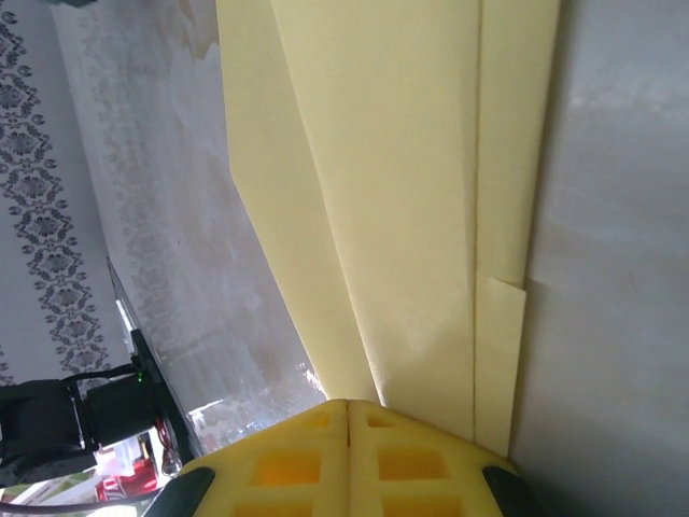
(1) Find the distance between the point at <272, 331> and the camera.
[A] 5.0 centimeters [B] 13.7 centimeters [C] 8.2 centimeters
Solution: [B]
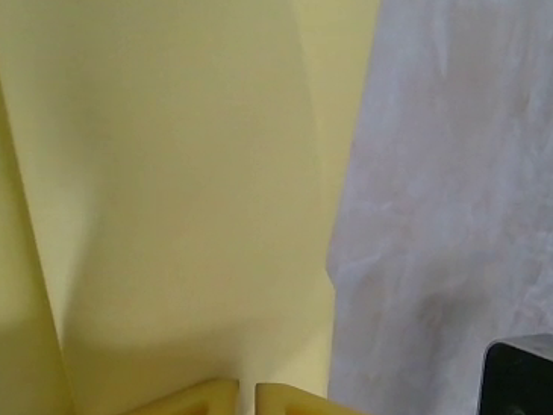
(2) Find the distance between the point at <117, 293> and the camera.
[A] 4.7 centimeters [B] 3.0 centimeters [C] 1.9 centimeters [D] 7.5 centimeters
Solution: [D]
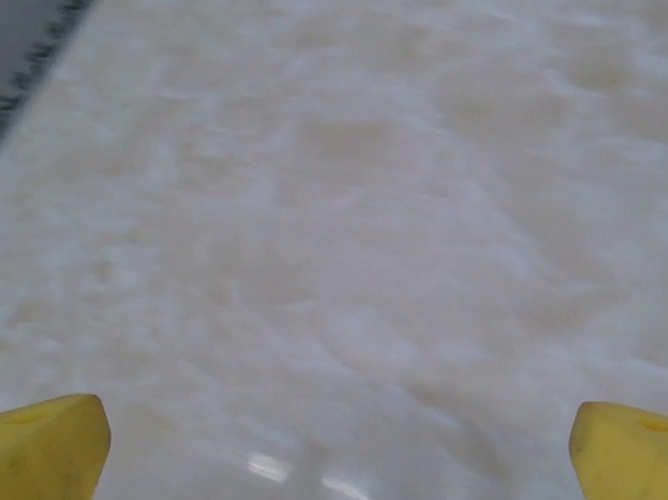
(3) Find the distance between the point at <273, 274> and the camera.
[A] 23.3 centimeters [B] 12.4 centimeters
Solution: [A]
